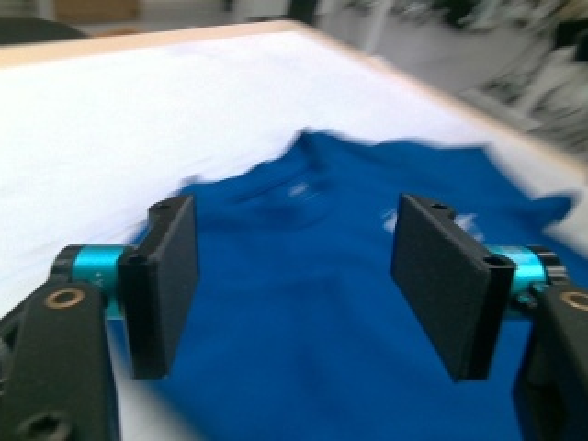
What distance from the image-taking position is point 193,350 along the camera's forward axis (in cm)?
17.5

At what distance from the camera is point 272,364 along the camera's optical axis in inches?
7.20

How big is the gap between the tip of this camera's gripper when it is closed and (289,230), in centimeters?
14.2

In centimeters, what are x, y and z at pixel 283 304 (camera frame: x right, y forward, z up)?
(-0.6, 21.1, -4.4)

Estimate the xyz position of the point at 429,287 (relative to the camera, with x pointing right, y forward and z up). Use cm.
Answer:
(3.1, 9.5, -1.5)

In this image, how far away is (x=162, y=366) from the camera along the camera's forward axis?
7.8 centimetres

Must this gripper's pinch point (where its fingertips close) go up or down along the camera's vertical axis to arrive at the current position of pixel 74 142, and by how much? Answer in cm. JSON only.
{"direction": "up", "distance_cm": 5.6}

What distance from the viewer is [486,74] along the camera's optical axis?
299.5 centimetres

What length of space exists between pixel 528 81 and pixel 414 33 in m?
1.032

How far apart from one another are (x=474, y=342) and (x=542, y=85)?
298.5 centimetres

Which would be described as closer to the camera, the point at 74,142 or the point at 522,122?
the point at 74,142

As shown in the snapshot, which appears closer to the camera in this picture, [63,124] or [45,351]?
[45,351]

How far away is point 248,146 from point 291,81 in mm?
157

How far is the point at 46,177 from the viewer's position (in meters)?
0.233

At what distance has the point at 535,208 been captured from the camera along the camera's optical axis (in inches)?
13.65

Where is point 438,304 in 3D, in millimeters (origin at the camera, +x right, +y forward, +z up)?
(32, 91, -18)

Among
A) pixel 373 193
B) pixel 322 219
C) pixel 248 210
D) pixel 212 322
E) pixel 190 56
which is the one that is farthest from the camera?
pixel 190 56

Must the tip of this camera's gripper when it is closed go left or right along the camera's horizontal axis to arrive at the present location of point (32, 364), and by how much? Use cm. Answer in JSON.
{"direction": "left", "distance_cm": 3.7}

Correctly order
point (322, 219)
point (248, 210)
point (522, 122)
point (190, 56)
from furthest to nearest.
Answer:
point (522, 122)
point (190, 56)
point (322, 219)
point (248, 210)

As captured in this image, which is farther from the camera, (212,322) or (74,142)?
(74,142)

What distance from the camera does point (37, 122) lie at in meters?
0.268

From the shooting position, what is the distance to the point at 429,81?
2555 millimetres

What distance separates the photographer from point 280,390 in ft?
0.574

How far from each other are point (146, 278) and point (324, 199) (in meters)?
0.222

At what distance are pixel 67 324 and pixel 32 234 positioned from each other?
0.572 ft

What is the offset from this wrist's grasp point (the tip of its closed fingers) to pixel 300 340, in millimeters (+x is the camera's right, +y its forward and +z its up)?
(2, 85, -57)

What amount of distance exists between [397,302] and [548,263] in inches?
6.14
